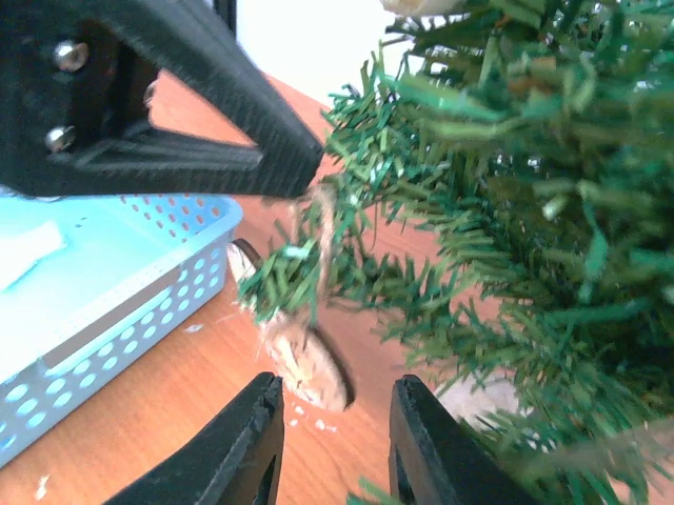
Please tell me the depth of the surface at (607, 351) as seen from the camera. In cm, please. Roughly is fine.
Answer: 13 centimetres
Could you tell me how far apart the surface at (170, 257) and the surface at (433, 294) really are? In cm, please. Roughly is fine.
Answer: 16 centimetres
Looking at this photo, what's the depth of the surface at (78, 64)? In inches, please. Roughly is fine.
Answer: 4 inches
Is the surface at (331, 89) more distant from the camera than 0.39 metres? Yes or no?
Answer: yes
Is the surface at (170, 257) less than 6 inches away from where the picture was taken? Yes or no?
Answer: no
